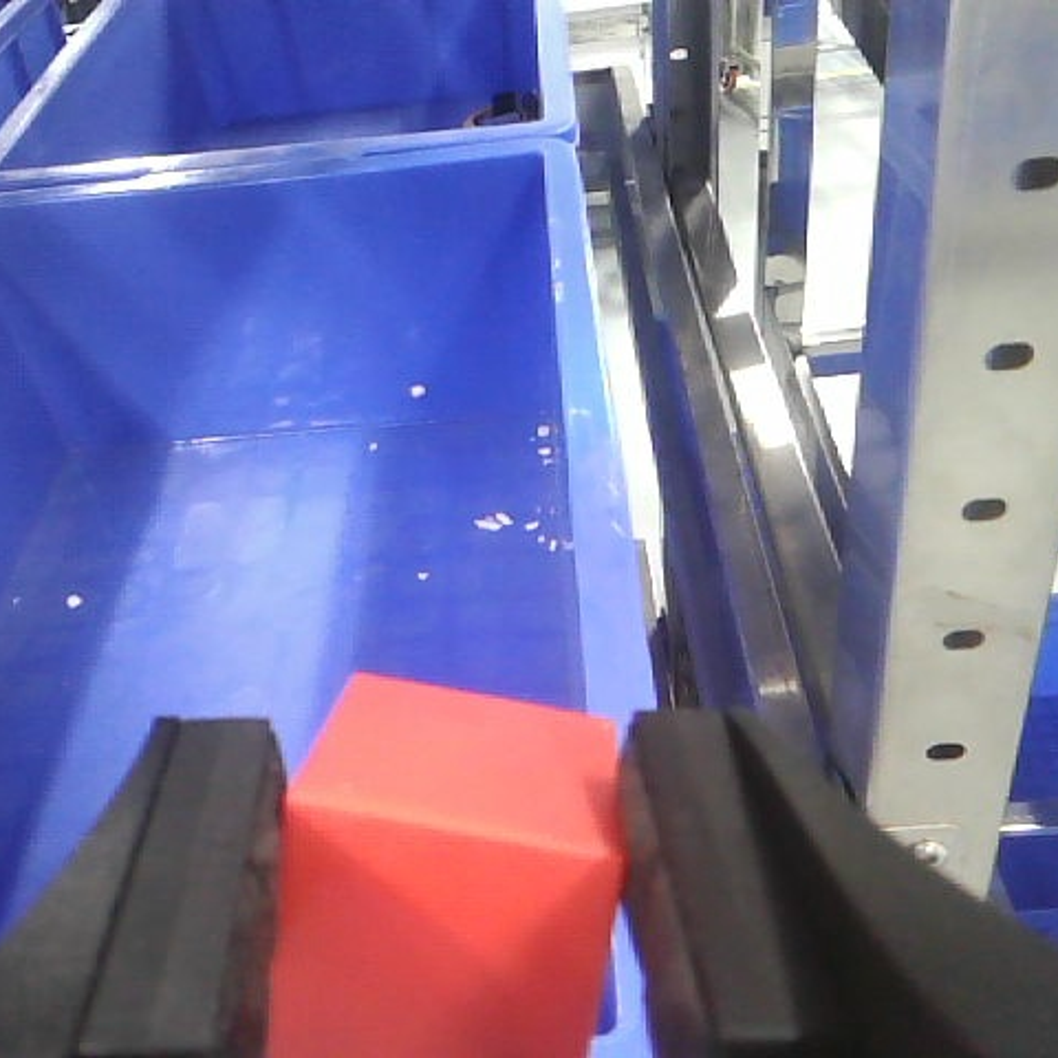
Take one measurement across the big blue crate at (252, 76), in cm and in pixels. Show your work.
Real size ≈ 33.2 cm
Endpoints: (26, 97), (564, 49)
Size in pixels = √((564 - 26)² + (97 - 49)²) = 540 px
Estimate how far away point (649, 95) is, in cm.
103.1
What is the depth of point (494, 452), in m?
0.646
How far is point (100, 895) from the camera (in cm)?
8.4
